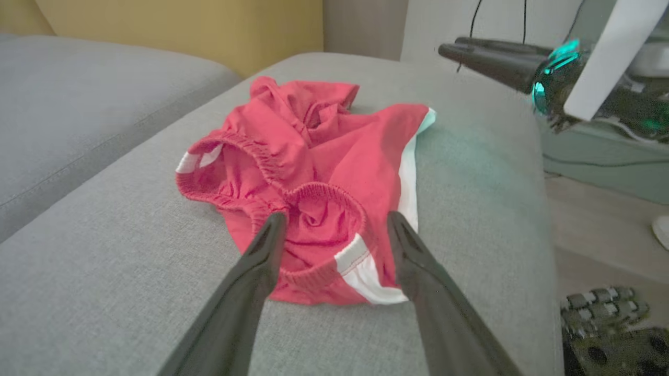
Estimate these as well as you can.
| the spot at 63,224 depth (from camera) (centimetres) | 23.4 |
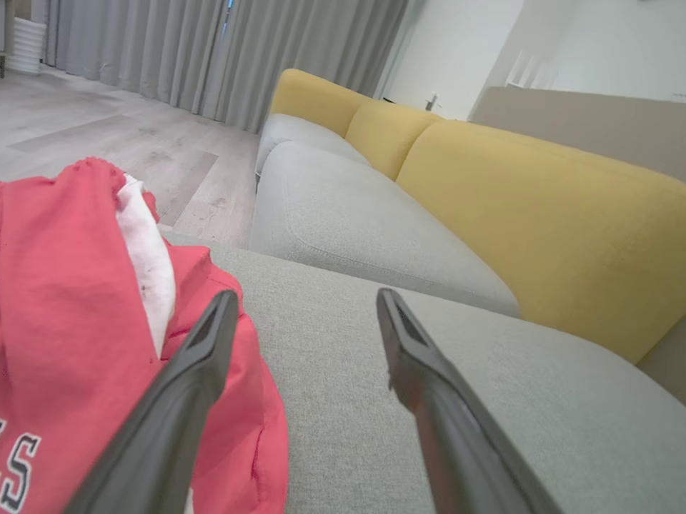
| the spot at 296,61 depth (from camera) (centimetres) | 323.5 |
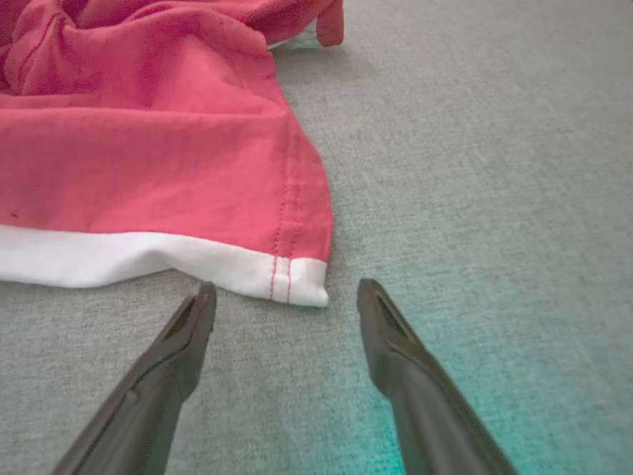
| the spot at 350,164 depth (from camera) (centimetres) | 14.6 |
